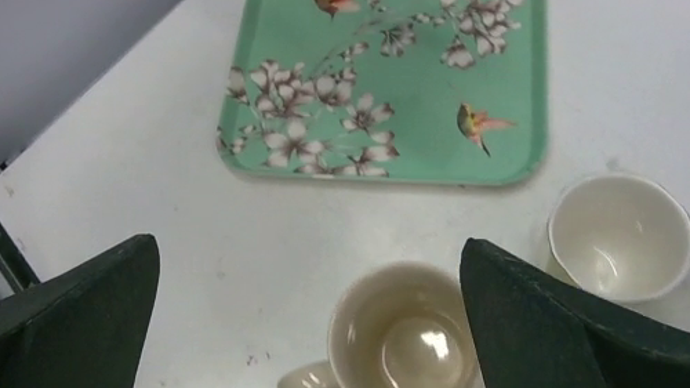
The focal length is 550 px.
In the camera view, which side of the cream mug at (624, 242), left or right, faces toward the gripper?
Left.

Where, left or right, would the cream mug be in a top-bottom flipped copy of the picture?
Right.

